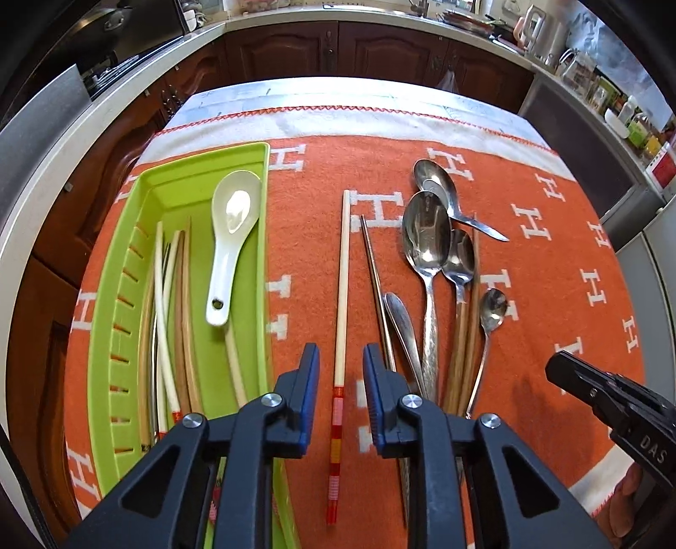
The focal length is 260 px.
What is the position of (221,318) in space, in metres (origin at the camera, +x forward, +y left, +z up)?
(0.137, 0.065, -0.018)

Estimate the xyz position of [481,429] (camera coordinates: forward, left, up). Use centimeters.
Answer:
(6.1, -4.4, -4.3)

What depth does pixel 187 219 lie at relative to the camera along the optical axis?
18.6 centimetres

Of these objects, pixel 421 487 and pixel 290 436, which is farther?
pixel 290 436

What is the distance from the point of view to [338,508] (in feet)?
0.37

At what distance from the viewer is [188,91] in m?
0.39

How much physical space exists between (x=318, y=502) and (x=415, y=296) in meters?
0.15

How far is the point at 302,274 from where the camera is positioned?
174 millimetres

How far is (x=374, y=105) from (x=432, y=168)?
0.517 feet

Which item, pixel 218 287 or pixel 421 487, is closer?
pixel 421 487

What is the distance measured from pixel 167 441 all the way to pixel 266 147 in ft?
0.60

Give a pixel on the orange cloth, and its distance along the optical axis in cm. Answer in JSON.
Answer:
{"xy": [549, 275], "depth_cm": 18.6}

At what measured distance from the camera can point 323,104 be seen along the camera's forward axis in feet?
0.92

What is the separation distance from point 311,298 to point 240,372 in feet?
0.21

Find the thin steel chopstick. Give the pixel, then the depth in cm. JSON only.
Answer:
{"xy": [374, 275], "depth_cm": 17.3}

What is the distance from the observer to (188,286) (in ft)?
0.53

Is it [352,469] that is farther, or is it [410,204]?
[410,204]

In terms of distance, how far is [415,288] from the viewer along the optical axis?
0.17 meters

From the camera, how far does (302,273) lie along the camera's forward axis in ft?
0.57

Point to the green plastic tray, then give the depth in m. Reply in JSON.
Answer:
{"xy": [169, 182], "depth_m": 0.172}
